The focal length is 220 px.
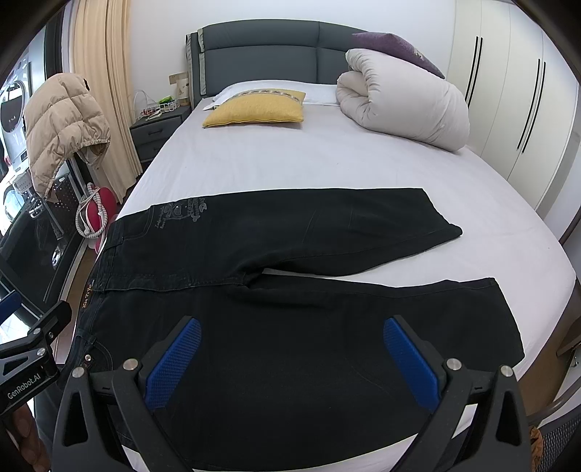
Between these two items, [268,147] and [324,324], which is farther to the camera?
[268,147]

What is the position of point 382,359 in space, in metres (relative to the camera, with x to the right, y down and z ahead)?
(0.102, 0.123, 0.210)

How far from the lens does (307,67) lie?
121.9 cm

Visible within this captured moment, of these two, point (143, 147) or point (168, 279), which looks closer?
point (168, 279)

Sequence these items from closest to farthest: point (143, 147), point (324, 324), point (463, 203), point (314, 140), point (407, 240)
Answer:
1. point (324, 324)
2. point (407, 240)
3. point (463, 203)
4. point (314, 140)
5. point (143, 147)

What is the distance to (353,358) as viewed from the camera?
212 mm

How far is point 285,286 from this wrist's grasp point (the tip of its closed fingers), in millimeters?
139

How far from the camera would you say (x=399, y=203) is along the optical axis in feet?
1.39

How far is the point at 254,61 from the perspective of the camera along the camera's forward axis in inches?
44.84

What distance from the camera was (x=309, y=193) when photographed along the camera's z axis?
1.375 ft

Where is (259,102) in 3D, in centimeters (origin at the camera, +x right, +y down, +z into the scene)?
(-12.3, -57.6, 72.7)

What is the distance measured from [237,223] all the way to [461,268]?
0.41 metres

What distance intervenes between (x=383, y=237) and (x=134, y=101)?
1972 mm

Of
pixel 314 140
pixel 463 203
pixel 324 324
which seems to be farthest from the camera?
pixel 314 140

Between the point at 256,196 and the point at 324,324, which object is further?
the point at 256,196

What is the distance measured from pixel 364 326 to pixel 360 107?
917 millimetres

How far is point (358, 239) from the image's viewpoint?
340mm

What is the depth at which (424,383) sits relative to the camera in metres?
0.06

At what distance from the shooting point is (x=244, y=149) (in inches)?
23.08

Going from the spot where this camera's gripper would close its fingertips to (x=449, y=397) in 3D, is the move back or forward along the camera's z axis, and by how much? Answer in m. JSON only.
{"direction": "back", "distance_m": 0.084}

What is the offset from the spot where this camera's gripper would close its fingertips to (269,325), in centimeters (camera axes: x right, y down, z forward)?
(-2.5, 4.7, 10.5)

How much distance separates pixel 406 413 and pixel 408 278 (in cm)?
19.7

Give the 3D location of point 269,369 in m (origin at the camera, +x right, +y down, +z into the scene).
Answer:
(-0.022, 0.122, 0.202)

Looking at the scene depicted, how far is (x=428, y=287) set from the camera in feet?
0.90

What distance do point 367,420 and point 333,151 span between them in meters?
0.63

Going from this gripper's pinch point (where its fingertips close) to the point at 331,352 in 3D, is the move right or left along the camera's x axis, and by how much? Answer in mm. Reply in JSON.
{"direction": "right", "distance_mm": 42}

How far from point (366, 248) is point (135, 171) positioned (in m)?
1.72
